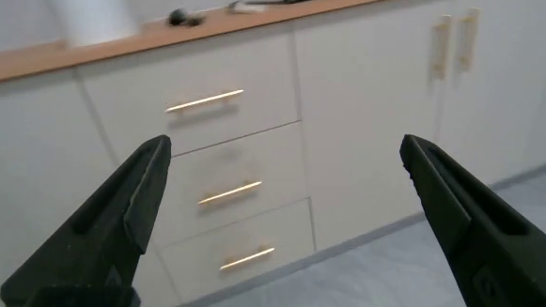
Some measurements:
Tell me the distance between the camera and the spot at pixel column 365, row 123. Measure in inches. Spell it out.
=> Thirty inches
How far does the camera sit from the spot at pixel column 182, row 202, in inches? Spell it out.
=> Twenty-six inches
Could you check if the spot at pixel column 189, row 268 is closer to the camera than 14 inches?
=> No
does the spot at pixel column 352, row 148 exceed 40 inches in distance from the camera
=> No
